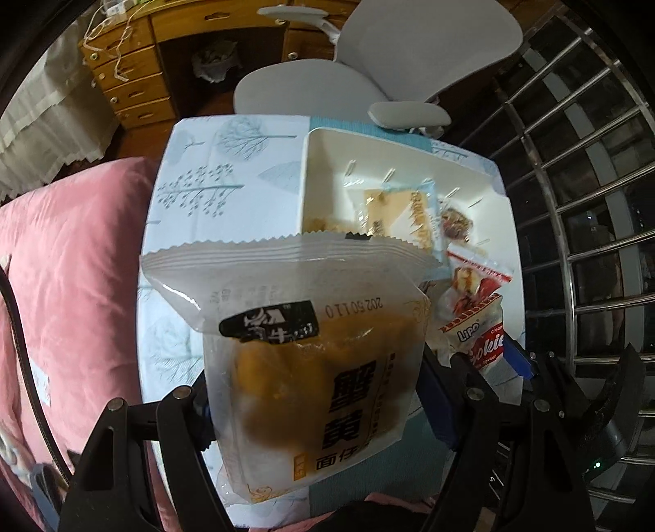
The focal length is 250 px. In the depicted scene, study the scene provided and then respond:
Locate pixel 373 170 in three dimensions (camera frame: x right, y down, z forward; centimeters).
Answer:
(6.7, -15.0, 33.1)

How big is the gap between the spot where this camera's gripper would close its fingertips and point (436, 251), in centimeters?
23.4

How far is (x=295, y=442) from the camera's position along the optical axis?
0.226 feet

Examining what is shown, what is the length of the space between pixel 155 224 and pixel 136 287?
263 mm

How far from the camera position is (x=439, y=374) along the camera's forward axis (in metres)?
0.084

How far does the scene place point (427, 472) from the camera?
298 mm

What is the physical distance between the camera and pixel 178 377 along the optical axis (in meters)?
0.261

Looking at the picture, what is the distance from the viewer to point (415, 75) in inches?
18.06

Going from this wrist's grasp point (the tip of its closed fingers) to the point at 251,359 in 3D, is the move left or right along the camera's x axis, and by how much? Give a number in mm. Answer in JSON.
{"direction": "left", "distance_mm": 18}

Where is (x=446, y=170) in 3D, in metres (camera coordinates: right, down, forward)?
(0.171, -0.153, 0.307)

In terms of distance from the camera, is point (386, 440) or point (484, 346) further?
point (484, 346)

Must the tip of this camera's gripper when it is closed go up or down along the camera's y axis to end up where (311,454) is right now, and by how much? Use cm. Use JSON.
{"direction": "down", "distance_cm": 2.8}

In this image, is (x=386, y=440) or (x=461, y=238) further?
(x=461, y=238)

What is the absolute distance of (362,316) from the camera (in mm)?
71

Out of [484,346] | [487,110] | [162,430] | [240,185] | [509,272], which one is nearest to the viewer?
[162,430]

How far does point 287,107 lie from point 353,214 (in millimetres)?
464

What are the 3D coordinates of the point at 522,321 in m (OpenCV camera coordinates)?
(0.275, 0.062, 0.269)

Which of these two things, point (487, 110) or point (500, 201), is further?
point (487, 110)

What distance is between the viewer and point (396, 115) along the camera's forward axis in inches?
14.10

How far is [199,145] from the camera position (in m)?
0.315

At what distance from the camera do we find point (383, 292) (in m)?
0.081

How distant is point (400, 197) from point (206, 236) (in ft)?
0.859

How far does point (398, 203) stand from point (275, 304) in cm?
29.8

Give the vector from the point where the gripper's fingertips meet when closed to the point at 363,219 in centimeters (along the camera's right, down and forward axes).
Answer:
(5.0, -11.1, 19.7)

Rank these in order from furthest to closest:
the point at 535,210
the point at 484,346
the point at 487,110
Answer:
1. the point at 487,110
2. the point at 535,210
3. the point at 484,346

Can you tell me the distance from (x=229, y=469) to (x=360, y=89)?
34.64 inches
